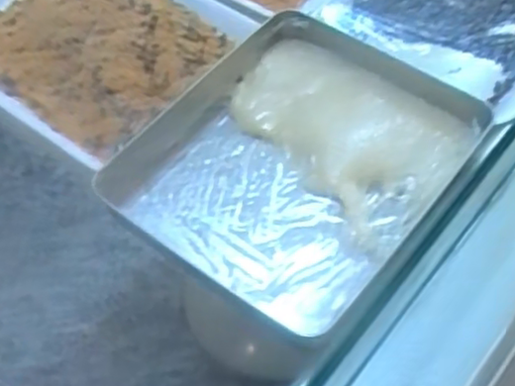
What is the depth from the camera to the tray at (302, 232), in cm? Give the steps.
Edge pixels: (371, 45), (206, 278)
Physical size across the view ~ 30.7 cm
Size in pixels = sqrt((371 - 206)**2 + (278 - 45)**2) = 286 px
Focal length ~ 660 px
Depth = focal length * physical size / size in pixels = 660 * 30.7 / 286 = 70.8 cm
